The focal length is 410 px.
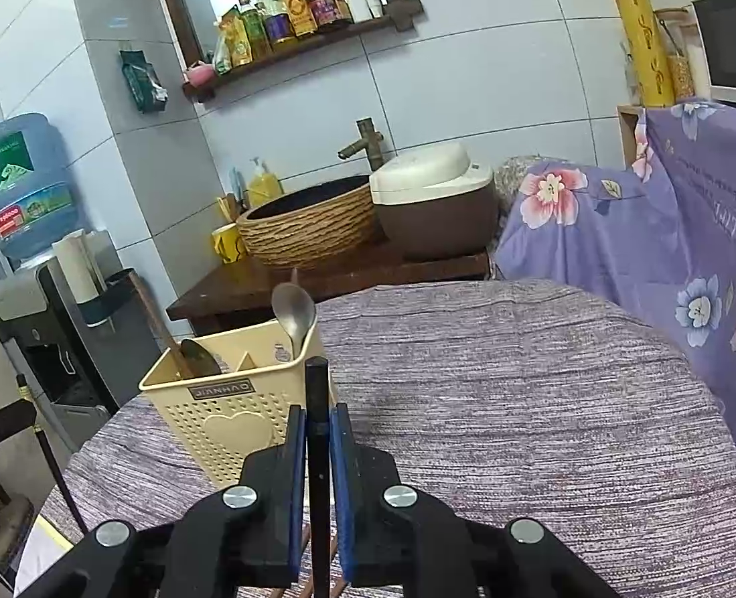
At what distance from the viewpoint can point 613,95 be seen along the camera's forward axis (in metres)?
0.925

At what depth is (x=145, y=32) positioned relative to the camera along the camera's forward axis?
0.941m

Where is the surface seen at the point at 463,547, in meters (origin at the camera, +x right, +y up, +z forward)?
(0.017, -0.041, 0.059)

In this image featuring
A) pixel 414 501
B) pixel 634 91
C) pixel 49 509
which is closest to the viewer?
pixel 414 501

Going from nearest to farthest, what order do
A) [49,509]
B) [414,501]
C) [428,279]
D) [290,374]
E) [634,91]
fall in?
[414,501] → [290,374] → [49,509] → [428,279] → [634,91]

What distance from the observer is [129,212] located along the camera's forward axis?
0.938 m

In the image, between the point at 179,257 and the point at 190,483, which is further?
the point at 179,257

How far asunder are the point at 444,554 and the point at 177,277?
44.30 inches

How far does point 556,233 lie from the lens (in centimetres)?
67.3

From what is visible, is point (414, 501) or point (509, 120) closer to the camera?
point (414, 501)

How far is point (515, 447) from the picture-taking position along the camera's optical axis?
1.076ft

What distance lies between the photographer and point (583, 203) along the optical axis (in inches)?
25.51

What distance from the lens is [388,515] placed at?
0.228 feet

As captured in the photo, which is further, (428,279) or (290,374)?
(428,279)

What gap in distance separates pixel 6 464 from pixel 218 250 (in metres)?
0.953

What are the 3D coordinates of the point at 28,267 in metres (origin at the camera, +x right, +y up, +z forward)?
(-0.866, 0.091, 0.792)

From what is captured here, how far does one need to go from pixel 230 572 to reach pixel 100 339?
3.591 ft

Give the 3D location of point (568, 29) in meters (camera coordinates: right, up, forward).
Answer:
(0.587, 0.748, 0.869)

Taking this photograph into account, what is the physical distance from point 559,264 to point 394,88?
70.8 cm

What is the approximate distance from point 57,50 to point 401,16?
959 mm

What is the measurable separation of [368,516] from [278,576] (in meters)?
0.021

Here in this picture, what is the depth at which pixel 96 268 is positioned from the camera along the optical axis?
2.739ft

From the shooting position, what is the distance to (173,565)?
0.159 feet
